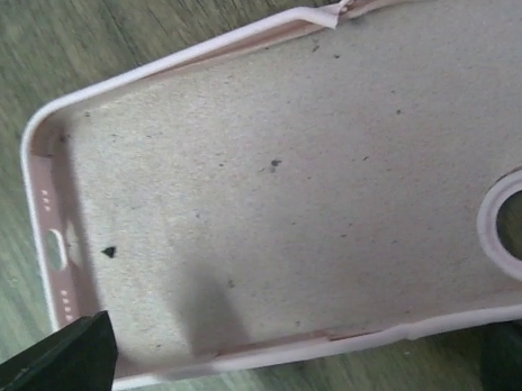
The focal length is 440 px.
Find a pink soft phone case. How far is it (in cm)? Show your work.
Pixel: (311, 176)
Edges: (330, 4), (394, 341)
Size in pixels = sqrt((394 - 330)^2 + (341 - 4)^2) = 343 px
True size ≈ 8.2 cm
Distance = focal length * true size / size in pixels = 440 * 8.2 / 343 = 10.5 cm
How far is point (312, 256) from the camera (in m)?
0.109
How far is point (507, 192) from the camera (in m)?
0.099
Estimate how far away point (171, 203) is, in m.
0.118
